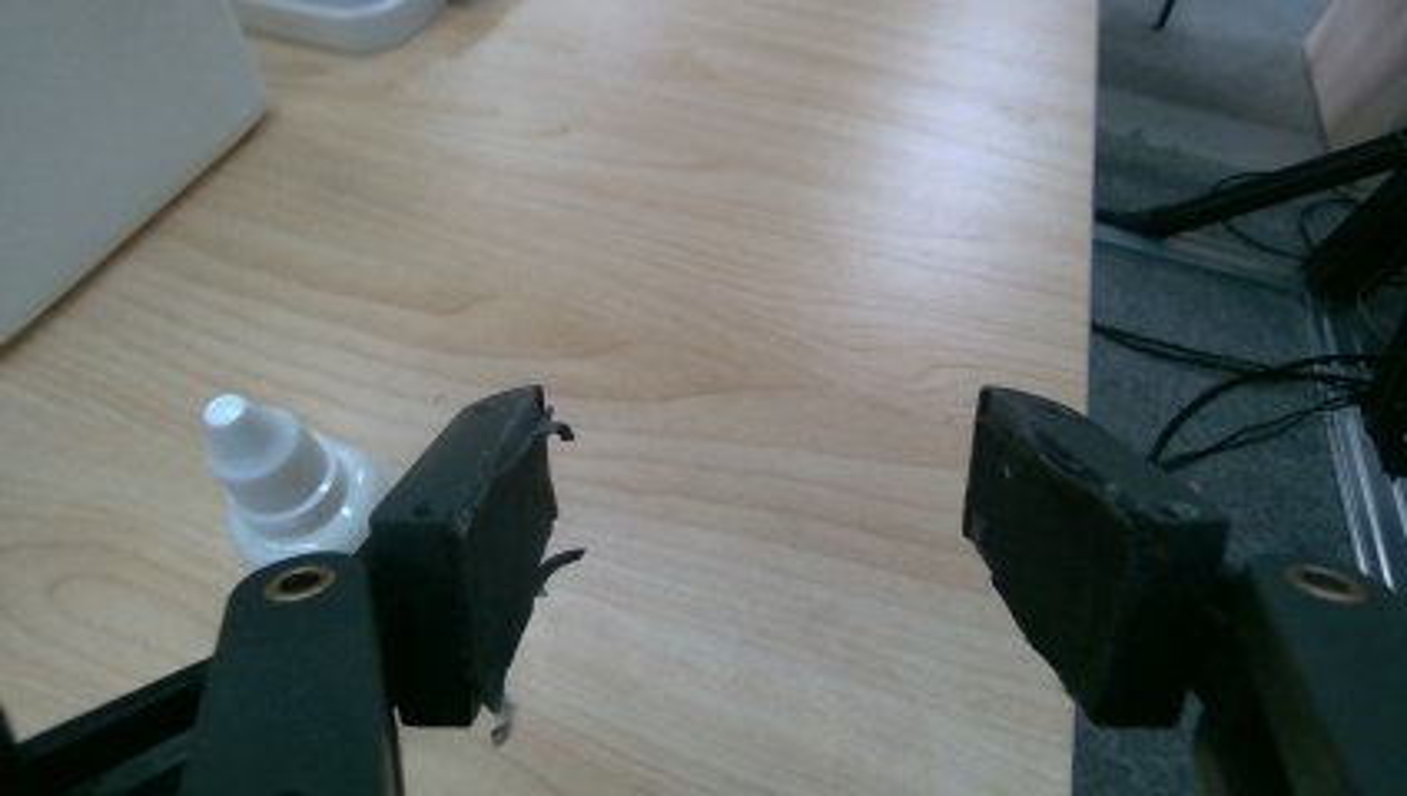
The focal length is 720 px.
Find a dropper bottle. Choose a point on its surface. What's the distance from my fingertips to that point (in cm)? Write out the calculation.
Where the fingertips would meet: pixel (759, 439), depth: about 11.2 cm
Dropper bottle: pixel (287, 479), depth: about 12.8 cm
Forward = object depth - fingertip depth = 12.8 - 11.2 = 1.6 cm
Right of the fingertips: about -8.3 cm
Down from the fingertips: about 0.8 cm
Straight-line distance = sqrt(forward^2 + right^2 + down^2) = sqrt(1.6^2 + (-8.3)^2 + 0.8^2) = 8.5 cm
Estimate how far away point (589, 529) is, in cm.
19.8
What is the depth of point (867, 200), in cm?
28.2
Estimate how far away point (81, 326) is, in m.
0.230
